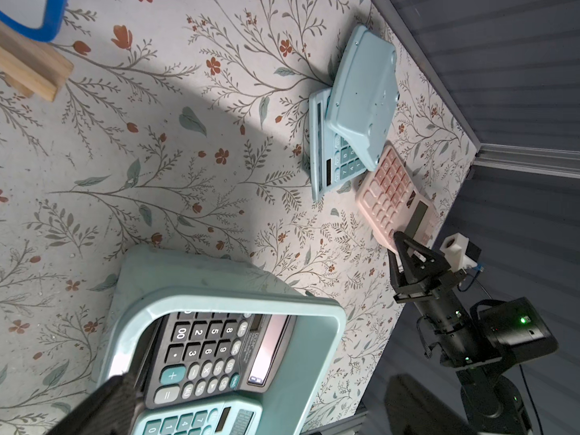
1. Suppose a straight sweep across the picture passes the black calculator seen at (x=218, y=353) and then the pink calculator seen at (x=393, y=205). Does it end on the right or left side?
Right.
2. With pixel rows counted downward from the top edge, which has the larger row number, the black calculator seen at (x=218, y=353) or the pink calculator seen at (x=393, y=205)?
The black calculator.
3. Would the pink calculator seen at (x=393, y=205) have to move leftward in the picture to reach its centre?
Yes.
